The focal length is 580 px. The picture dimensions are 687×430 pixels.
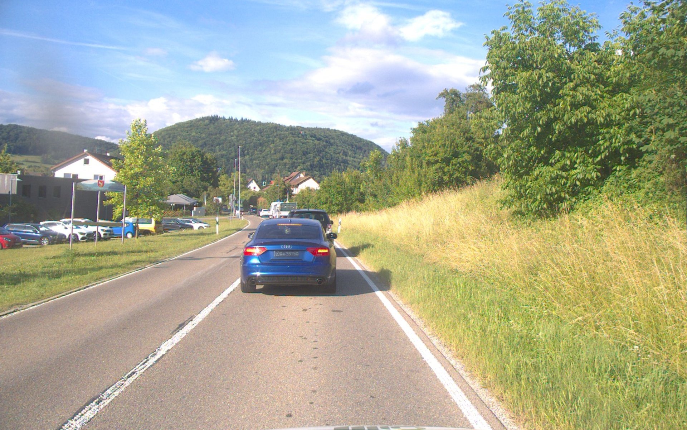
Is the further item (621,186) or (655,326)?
(621,186)

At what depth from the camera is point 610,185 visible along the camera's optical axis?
619 inches

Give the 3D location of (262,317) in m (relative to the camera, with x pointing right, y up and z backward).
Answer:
(-1.26, -1.47, -8.39)

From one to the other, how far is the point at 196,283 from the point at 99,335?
16.8 feet

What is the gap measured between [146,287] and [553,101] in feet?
37.3

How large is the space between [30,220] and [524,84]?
175 ft

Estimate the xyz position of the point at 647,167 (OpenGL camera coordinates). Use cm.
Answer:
(648, 91, -1253)

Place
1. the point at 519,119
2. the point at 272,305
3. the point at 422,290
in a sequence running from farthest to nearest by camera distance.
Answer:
1. the point at 519,119
2. the point at 422,290
3. the point at 272,305

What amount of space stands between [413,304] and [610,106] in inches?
373

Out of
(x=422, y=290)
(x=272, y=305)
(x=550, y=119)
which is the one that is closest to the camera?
(x=272, y=305)

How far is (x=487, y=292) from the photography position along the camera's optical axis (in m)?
9.63

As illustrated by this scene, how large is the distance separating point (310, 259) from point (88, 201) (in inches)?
2599

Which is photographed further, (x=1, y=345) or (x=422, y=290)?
(x=422, y=290)

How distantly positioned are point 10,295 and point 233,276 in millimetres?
4564

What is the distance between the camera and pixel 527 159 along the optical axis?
17010mm

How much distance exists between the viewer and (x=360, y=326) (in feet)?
25.9

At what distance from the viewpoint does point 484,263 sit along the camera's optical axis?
39.2 feet

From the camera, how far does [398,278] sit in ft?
40.9

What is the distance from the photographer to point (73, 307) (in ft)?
30.4

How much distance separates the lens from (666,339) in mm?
6242

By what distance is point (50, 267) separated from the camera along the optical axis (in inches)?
744

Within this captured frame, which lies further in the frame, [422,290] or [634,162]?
[634,162]

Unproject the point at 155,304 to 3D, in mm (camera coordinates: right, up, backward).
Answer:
(-3192, -1463, -9538)
